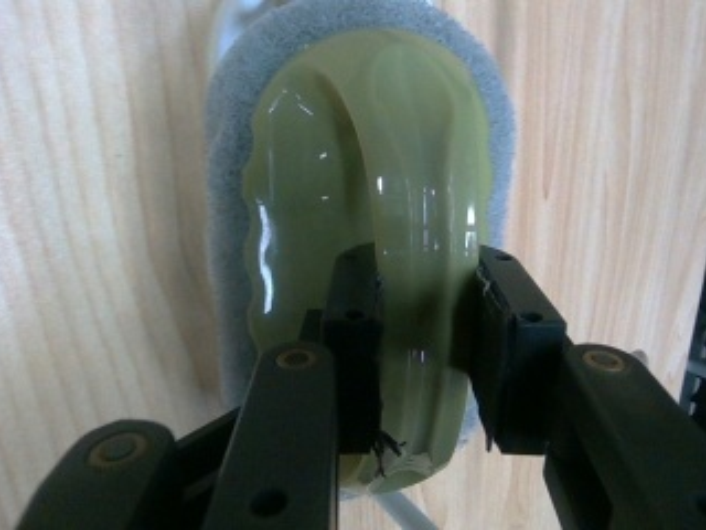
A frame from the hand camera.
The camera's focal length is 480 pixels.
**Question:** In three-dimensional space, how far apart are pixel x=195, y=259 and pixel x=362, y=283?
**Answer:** roughly 7.9 cm

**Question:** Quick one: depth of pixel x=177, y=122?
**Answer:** roughly 13.5 cm

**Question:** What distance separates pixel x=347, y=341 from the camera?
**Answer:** roughly 7.6 cm

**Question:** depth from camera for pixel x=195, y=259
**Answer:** roughly 14.8 cm

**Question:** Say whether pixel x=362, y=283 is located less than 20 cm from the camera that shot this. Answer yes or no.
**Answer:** yes

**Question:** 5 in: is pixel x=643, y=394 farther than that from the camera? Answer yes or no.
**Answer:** no

